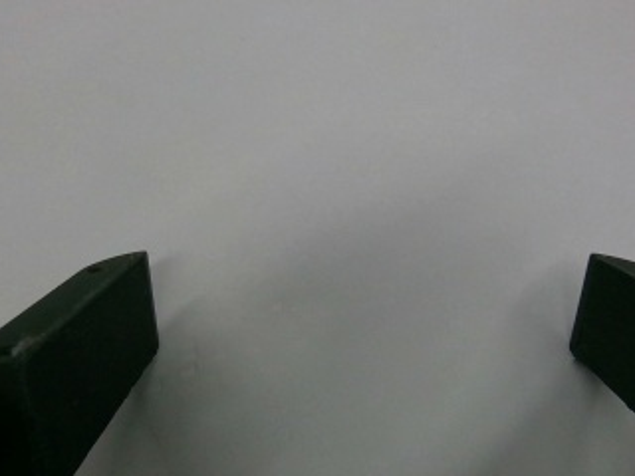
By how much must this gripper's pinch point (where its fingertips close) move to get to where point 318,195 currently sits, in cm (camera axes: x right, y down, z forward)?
(-1.1, -1.9, 0.3)

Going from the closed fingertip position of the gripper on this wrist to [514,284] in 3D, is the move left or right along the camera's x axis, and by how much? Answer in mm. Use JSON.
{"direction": "right", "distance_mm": 37}

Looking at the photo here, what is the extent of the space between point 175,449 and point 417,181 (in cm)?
8.7

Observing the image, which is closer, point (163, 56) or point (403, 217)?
point (403, 217)

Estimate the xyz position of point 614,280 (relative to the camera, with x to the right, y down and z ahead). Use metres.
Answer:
(0.053, 0.008, 0.075)

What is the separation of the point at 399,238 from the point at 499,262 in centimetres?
2.5

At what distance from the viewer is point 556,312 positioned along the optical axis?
101 mm

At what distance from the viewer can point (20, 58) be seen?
14.3 cm

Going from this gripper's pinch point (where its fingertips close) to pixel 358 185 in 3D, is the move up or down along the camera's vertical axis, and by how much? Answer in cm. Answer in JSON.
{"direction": "up", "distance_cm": 2.2}

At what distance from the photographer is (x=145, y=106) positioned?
13.3 cm

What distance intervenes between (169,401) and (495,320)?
0.250 ft

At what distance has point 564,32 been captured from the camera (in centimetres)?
14.4

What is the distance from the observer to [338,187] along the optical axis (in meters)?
0.118

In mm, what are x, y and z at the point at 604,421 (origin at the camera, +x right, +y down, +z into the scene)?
(61, 39, 90)

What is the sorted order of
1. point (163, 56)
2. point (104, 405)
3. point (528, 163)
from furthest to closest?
point (163, 56) → point (528, 163) → point (104, 405)

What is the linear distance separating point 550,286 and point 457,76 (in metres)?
0.072

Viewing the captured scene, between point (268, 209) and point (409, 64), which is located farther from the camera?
point (409, 64)

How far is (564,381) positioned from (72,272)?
11.9 centimetres

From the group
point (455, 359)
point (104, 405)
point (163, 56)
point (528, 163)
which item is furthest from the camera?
point (163, 56)

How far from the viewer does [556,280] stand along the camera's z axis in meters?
0.104

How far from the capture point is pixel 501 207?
114mm

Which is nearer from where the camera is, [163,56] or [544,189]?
[544,189]

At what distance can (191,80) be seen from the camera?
0.137 metres

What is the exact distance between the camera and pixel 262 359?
0.321 ft

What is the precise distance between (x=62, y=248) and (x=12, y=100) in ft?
0.194

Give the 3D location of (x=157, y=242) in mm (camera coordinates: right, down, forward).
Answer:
(-41, 1, 111)

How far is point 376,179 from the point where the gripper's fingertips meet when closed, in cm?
2.5
